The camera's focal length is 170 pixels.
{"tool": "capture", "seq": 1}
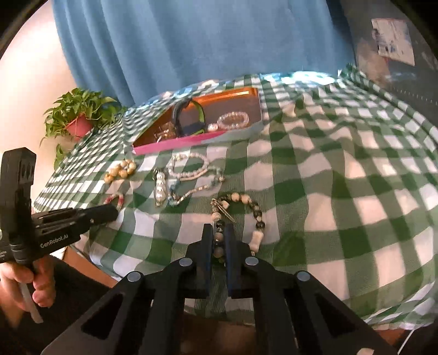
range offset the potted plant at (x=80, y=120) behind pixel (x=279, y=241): 423mm
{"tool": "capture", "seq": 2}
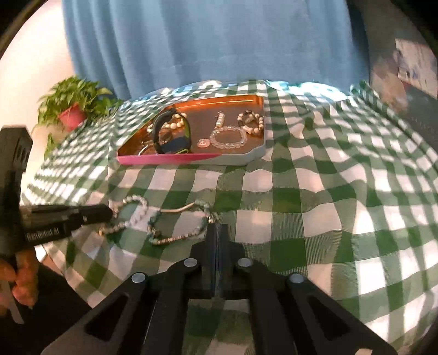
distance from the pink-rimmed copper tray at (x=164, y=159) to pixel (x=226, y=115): 170mm
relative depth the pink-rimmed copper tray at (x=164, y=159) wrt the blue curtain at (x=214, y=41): -169mm
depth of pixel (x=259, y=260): 113mm
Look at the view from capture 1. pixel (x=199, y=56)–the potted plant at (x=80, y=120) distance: 596mm
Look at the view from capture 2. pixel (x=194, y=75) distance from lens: 533mm
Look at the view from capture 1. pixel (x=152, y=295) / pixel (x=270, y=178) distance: 141mm
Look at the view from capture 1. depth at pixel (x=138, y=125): 437mm
